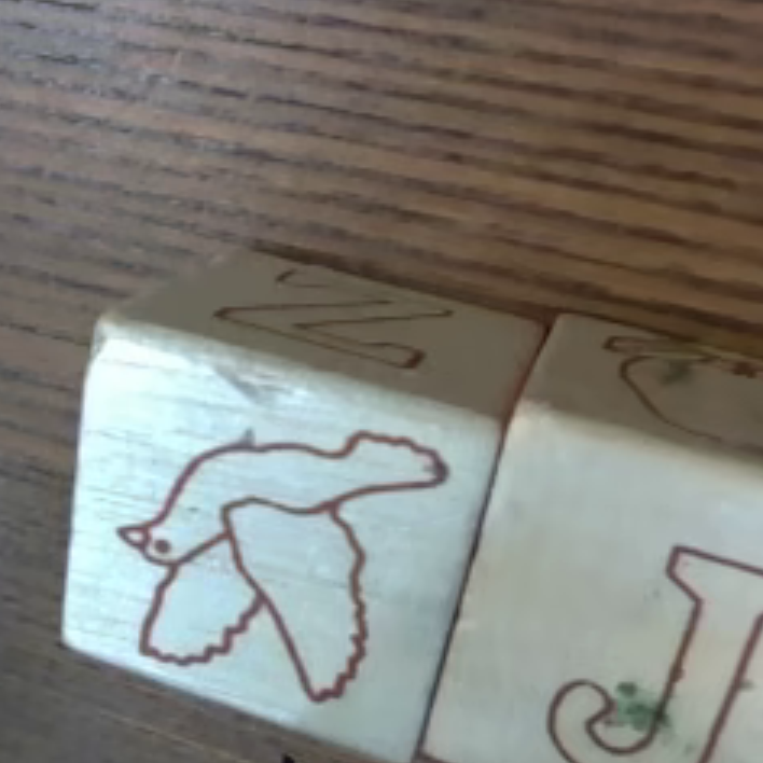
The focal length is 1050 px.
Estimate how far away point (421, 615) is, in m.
0.074
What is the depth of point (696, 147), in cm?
8.6
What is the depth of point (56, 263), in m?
0.109
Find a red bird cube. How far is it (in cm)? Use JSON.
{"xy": [276, 551], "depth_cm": 7.6}
